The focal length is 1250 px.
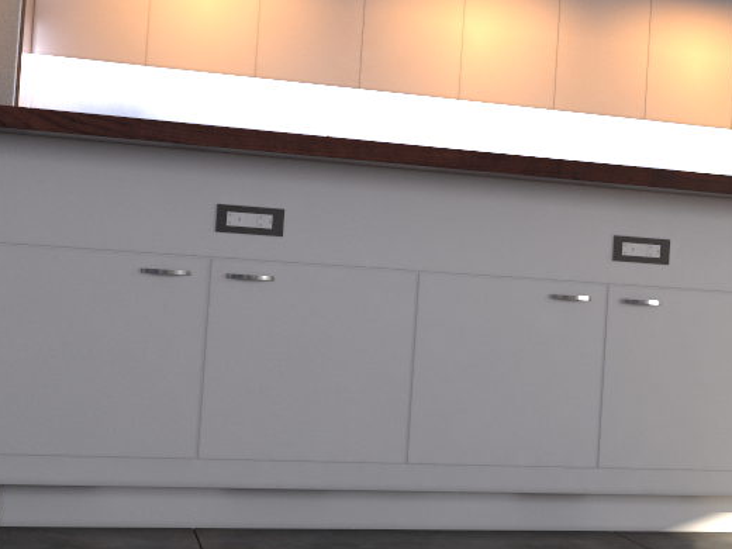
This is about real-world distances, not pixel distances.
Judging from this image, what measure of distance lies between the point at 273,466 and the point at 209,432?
0.18 meters

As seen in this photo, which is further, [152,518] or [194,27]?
[194,27]

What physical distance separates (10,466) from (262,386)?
0.60 metres

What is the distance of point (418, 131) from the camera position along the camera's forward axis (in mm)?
6126

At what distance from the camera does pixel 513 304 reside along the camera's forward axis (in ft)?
10.5

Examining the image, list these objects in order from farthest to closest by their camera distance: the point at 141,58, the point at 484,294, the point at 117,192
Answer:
the point at 141,58, the point at 484,294, the point at 117,192

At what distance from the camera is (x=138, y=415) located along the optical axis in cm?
299

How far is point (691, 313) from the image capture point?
10.8 ft

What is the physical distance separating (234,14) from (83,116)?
2.97 metres

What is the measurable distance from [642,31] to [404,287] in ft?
11.5

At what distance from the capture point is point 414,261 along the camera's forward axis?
3134 millimetres

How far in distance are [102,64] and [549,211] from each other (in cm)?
304

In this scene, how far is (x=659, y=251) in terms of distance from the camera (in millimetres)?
3274

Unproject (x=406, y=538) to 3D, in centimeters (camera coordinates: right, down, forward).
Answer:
(10, 65, 307)

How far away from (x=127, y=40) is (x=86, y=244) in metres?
2.83

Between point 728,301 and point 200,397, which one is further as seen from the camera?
point 728,301

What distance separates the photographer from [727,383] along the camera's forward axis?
332cm

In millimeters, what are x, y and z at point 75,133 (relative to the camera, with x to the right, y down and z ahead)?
(-650, -318, 2843)

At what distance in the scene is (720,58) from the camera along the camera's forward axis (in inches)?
245

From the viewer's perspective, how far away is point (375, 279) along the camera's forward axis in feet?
10.2

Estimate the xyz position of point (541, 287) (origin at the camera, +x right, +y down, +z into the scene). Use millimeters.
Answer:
(454, 35, 3206)

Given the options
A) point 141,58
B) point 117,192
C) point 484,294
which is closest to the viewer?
point 117,192

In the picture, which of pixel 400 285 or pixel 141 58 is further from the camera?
pixel 141 58
